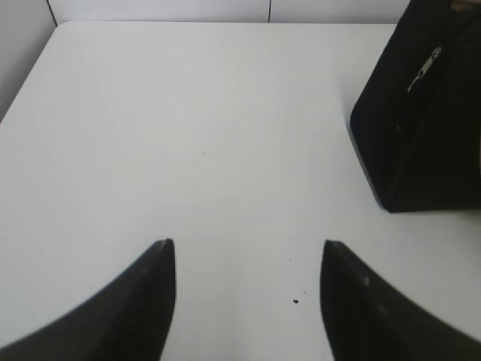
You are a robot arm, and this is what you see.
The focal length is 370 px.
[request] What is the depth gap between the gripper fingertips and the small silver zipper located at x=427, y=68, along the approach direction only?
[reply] 0.252 meters
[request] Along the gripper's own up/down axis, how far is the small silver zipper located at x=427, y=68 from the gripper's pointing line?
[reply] up 0.040 meters
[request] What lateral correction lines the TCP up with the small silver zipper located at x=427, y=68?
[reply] right 0.165 meters
